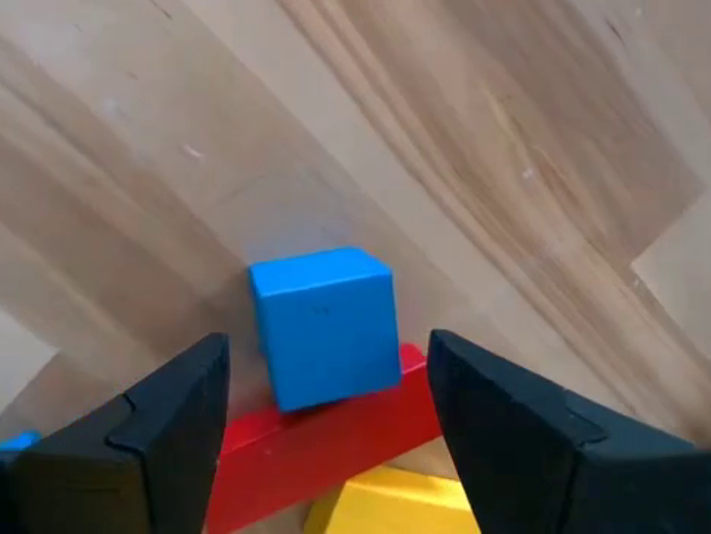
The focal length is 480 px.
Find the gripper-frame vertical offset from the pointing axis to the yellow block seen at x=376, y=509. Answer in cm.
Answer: 6.1 down
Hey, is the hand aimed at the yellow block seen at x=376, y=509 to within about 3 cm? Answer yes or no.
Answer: no
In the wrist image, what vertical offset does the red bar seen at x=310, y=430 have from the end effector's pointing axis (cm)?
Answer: 3.1 down
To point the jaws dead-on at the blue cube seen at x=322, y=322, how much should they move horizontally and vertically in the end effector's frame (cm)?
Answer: 0.3 to the left / 0.6 up
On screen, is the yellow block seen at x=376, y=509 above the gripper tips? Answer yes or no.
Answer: no
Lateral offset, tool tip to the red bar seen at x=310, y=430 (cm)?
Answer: 0.5 to the left
